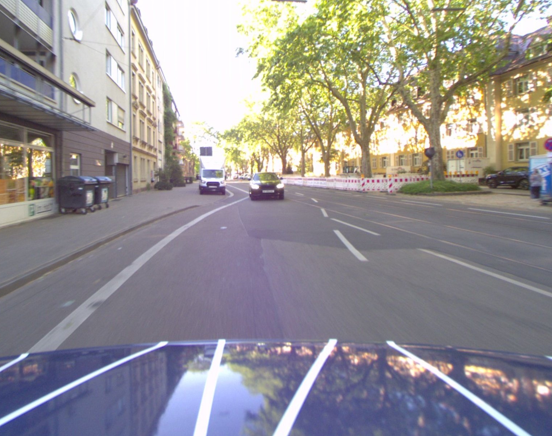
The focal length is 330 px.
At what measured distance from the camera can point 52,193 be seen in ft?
35.6

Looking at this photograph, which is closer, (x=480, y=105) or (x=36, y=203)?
(x=36, y=203)

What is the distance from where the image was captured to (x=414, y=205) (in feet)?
57.1

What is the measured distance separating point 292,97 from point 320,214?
23942mm

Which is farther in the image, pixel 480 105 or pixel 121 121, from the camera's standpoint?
pixel 480 105

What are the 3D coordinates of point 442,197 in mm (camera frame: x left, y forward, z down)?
(-9997, 22482, -1447)

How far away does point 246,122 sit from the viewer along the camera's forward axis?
60.3 m

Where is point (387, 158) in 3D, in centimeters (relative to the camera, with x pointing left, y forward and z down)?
(-1607, 5225, -914)

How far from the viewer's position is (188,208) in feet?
49.2

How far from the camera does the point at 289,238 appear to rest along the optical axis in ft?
28.7

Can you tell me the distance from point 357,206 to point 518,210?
6528mm

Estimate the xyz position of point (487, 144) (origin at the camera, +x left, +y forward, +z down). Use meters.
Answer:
(-19.69, 34.74, -7.35)

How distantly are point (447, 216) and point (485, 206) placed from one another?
6.11 m

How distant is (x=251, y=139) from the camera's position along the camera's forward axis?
227 feet

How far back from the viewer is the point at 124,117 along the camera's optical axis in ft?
67.7

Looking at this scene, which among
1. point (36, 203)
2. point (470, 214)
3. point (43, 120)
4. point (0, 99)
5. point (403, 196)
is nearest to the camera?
point (0, 99)

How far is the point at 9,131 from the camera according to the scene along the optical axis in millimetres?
8275

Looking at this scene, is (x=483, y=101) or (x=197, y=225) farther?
(x=483, y=101)

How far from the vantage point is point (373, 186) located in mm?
27972

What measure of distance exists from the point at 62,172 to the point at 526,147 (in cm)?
3614

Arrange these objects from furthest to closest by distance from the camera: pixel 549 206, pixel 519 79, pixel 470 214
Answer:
pixel 519 79 > pixel 549 206 > pixel 470 214

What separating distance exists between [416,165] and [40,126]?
44700mm

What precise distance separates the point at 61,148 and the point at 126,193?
1183 centimetres
